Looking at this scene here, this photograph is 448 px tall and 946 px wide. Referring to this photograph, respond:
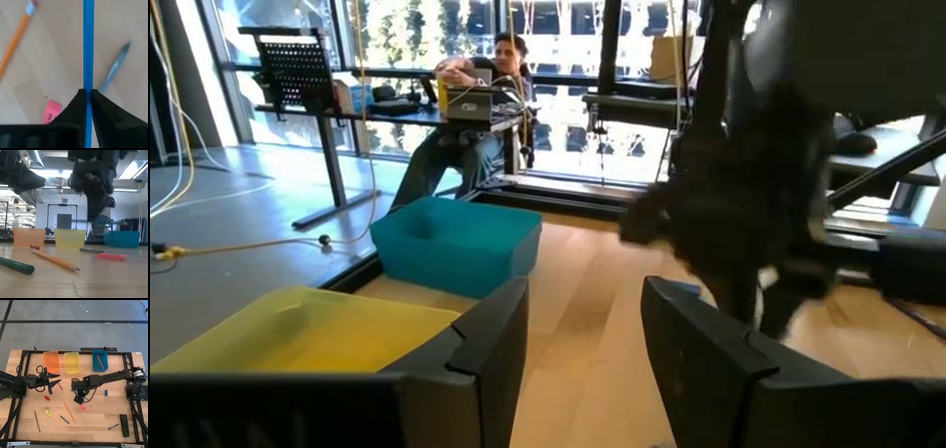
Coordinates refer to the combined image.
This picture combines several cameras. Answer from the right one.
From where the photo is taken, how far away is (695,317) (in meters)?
0.078

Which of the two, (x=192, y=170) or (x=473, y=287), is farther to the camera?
(x=192, y=170)

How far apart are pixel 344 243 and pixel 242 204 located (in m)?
1.221

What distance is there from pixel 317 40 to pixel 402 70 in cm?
160.7

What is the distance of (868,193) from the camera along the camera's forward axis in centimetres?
55.2

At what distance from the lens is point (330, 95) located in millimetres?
2162

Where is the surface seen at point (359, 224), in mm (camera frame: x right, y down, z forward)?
(-1355, -29, 2828)

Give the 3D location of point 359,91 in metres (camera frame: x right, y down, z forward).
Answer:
(-1.080, -0.770, 2.246)

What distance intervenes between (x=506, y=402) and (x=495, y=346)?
0.059 ft

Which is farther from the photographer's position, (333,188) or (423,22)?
(423,22)

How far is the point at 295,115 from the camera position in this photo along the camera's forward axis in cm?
229.2

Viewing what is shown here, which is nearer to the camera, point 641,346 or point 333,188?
point 641,346

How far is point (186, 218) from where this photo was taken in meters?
2.840

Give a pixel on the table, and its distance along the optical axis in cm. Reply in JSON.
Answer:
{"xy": [411, 117], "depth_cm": 223.0}

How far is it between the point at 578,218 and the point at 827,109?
0.557 meters

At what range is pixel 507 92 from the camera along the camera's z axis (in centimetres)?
209.3

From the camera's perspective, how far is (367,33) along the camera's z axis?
3566 millimetres

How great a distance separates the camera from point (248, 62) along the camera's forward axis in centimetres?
409.7
